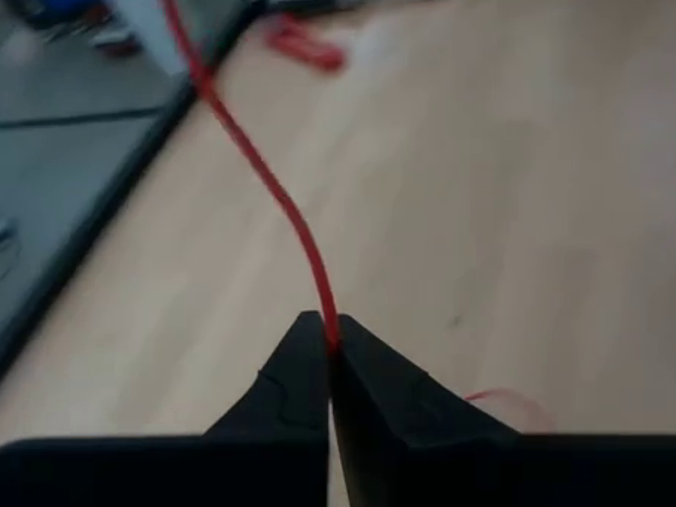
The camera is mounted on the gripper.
<question>Does the point at x=400, y=143 sit beyond the 70 cm mark from the camera?</question>
<answer>nope</answer>
<question>Does the point at x=494, y=281 sit beyond the 10 cm mark from the camera?</question>
<answer>yep</answer>
<question>Does the point at x=103, y=35 sit beyond the 200 cm mark from the camera?</question>
<answer>yep</answer>
<question>Does the point at x=223, y=93 sit beyond the 40 cm mark from the camera?</question>
<answer>yep</answer>
<question>Does the point at x=382, y=315 sit beyond the 60 cm mark from the camera?</question>
<answer>nope</answer>
<question>Does the point at x=566, y=224 sit beyond the 20 cm mark from the camera?</question>
<answer>yep</answer>
<question>I'm wondering how far the point at x=566, y=224 is from the point at x=223, y=93. Roughly is fine.</question>
<answer>37 cm</answer>
<question>The point at x=569, y=85 is how far from the point at x=382, y=315? Roughly is fine.</question>
<answer>20 cm</answer>
